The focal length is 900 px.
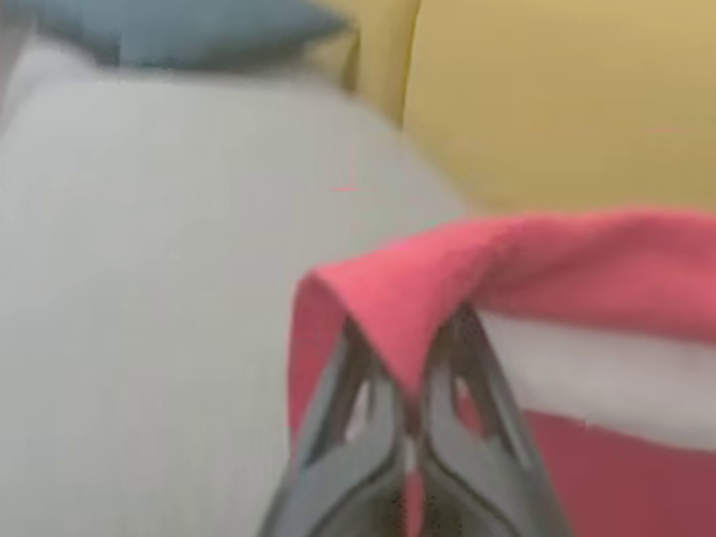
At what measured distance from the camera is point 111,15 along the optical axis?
1.47 metres

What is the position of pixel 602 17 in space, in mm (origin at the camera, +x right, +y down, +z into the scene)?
(258, -265, 930)

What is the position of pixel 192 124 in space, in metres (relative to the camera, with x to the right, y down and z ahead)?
(-0.212, -0.187, 1.169)

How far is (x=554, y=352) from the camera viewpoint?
12.6cm

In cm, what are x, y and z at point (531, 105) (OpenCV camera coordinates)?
(20.6, -19.4, 105.7)

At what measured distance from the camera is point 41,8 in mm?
1549

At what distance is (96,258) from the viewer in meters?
0.74

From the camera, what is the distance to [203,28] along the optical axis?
1.50m

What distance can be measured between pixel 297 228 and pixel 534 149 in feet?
1.10

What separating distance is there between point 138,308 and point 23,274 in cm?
11.7

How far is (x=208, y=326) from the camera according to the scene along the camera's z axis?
0.65 metres

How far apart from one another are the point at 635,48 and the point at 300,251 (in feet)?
1.25

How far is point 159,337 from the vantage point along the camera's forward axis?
633 mm

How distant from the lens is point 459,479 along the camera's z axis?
0.08 m

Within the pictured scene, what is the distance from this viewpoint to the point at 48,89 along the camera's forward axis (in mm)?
1314

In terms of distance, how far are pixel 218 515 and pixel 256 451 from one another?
5.2cm
